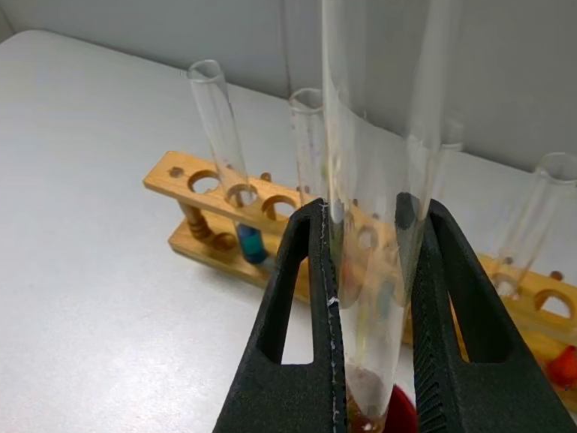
Operator: Need the farther of pixel (245,204) and pixel (509,134) from the camera. Tell me briefly.
Robot: That's pixel (509,134).
Operator: Pixel (250,16): more than 21 cm from the lens or not? Write 1 for yes and 0 for no.
Robot: 1
Operator: Distance, pixel (245,204) to pixel (92,28), in centimetres? Tell me briefly.
Robot: It's about 42.1 cm.
Operator: What is the distance between the camera and pixel (512,419), in centimetres? Tell me briefly.
Robot: Pixel (512,419) sits about 7.4 cm away.
